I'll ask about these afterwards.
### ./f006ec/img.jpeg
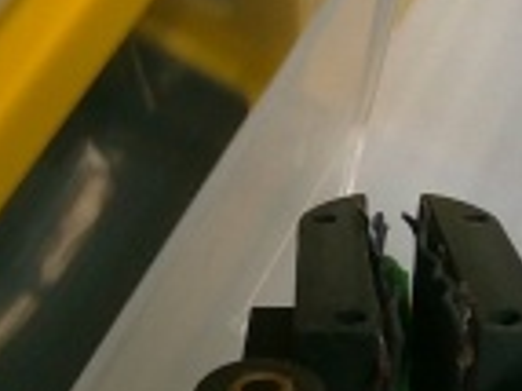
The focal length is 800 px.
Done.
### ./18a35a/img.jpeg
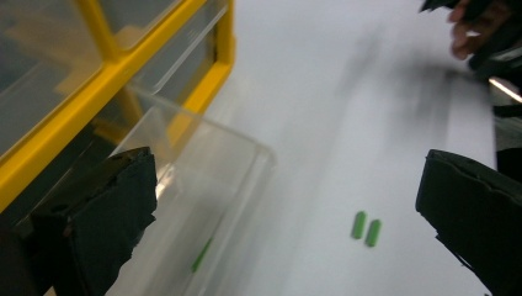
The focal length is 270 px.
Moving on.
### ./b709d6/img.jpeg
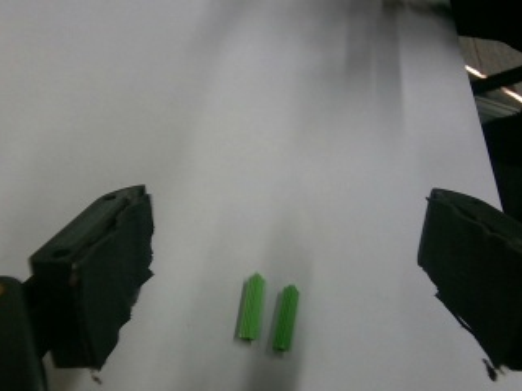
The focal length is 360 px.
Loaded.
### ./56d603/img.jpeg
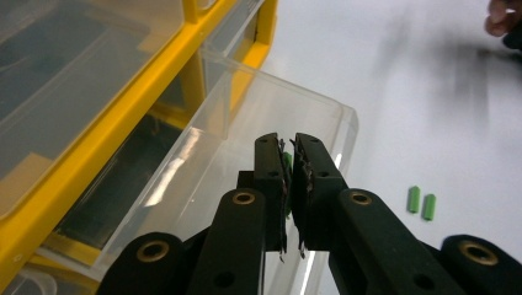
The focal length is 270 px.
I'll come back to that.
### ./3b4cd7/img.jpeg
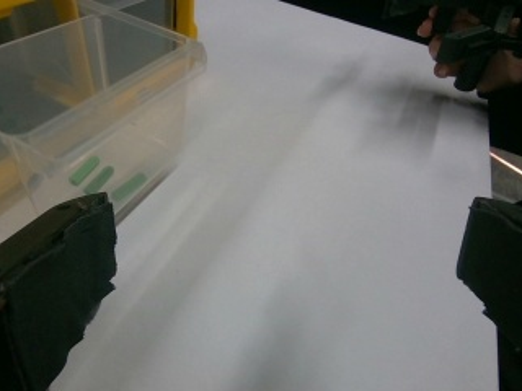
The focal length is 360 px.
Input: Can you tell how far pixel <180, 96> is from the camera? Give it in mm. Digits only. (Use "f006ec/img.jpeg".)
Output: 203
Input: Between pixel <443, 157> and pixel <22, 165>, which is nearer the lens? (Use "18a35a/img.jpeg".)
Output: pixel <443, 157>
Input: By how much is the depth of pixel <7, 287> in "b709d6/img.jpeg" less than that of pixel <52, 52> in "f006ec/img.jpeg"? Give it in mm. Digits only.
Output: 23
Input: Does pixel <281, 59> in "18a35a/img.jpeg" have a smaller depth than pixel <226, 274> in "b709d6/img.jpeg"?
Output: nope
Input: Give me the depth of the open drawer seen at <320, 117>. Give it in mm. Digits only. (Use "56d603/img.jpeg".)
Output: 151
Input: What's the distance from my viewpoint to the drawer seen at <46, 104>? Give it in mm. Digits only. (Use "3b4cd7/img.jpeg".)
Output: 207
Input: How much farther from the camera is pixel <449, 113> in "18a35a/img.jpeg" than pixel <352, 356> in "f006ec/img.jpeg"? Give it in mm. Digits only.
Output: 247
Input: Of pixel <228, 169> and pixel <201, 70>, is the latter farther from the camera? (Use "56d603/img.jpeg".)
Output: nope
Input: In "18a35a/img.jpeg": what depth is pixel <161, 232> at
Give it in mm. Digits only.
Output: 215
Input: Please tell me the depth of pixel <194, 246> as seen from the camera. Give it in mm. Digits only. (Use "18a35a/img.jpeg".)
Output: 213
